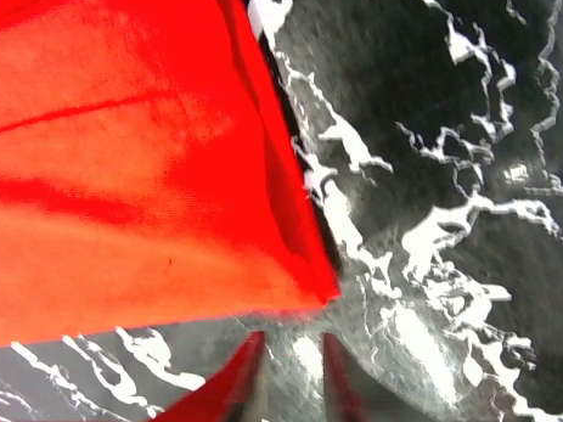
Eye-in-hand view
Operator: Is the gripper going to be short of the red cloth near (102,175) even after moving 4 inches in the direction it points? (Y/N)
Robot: N
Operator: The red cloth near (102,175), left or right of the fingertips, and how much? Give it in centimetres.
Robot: Left 6.1 centimetres
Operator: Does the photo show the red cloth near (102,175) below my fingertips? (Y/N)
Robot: N
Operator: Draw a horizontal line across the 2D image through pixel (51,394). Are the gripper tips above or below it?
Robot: Above
